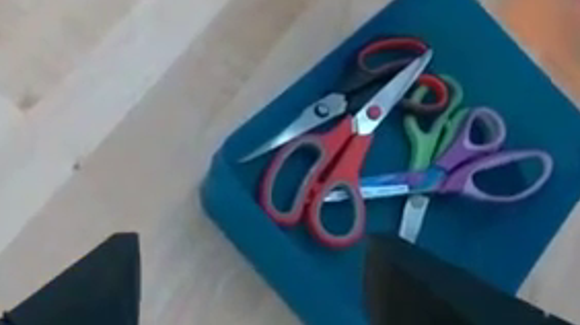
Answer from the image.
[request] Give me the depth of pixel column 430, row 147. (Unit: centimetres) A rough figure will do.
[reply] 51 centimetres
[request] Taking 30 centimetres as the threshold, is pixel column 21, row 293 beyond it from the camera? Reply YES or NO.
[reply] YES
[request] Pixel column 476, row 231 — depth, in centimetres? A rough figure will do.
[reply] 52 centimetres
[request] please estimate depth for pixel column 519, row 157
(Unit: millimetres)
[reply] 530 millimetres
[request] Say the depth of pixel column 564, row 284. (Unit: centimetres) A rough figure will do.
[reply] 56 centimetres
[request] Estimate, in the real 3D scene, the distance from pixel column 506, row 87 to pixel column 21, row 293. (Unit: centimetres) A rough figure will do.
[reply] 38 centimetres
